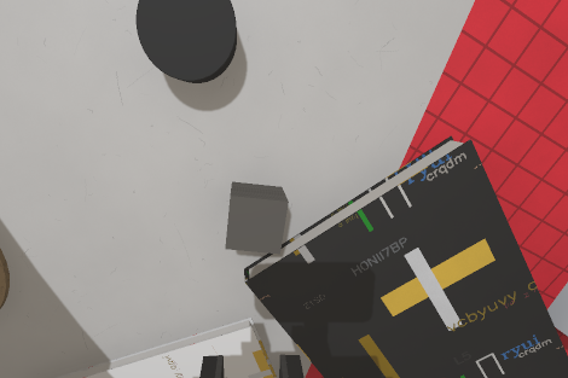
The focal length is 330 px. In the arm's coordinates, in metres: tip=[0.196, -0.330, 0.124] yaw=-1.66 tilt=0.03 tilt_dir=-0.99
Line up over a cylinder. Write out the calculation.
Cylinder: pixel (186, 24)
Where the gripper would land: (247, 248)
Offset right in the image ~ -0.027 m
Offset up in the image ~ 0.124 m
Image right, in the arm's axes = (cos(yaw), sin(yaw)) = (cos(-1.66), sin(-1.66)) = (-0.089, -0.996)
Image up, in the arm's axes = (-sin(yaw), cos(yaw)) = (0.996, -0.089)
Move = offset right * image right + offset up * image up = -0.027 * (-0.089, -0.996) + 0.124 * (0.996, -0.089) = (0.126, 0.016) m
Goal = tip + move = (0.196, -0.330) + (0.126, 0.016) = (0.322, -0.314) m
Length of the move = sqrt(0.126**2 + 0.016**2) = 0.127 m
Lined up before moving (within 0.02 m)? 0.127 >= 0.02, so no
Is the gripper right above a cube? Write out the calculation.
Cube: pixel (256, 217)
Where the gripper would land: (247, 248)
Offset right in the image ~ 0.004 m
Offset up in the image ~ 0.032 m
Image right, in the arm's axes = (cos(yaw), sin(yaw)) = (cos(-1.66), sin(-1.66)) = (-0.089, -0.996)
Image up, in the arm's axes = (-sin(yaw), cos(yaw)) = (0.996, -0.089)
Move = offset right * image right + offset up * image up = 0.004 * (-0.089, -0.996) + 0.032 * (0.996, -0.089) = (0.032, -0.007) m
Goal = tip + move = (0.196, -0.330) + (0.032, -0.007) = (0.228, -0.337) m
Length of the move = sqrt(0.032**2 + (-0.007)**2) = 0.033 m
Lined up (within 0.02 m)? 0.033 >= 0.02, so no
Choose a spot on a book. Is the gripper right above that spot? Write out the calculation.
Book: pixel (419, 307)
Where the gripper would land: (247, 248)
Offset right in the image ~ 0.113 m
Offset up in the image ~ -0.035 m
Image right, in the arm's axes = (cos(yaw), sin(yaw)) = (cos(-1.66), sin(-1.66)) = (-0.089, -0.996)
Image up, in the arm's axes = (-sin(yaw), cos(yaw)) = (0.996, -0.089)
Move = offset right * image right + offset up * image up = 0.113 * (-0.089, -0.996) + (-0.035) * (0.996, -0.089) = (-0.045, -0.109) m
Goal = tip + move = (0.196, -0.330) + (-0.045, -0.109) = (0.151, -0.439) m
Length of the move = sqrt((-0.045)**2 + (-0.109)**2) = 0.118 m
Lined up (within 0.02 m)? 0.118 >= 0.02, so no
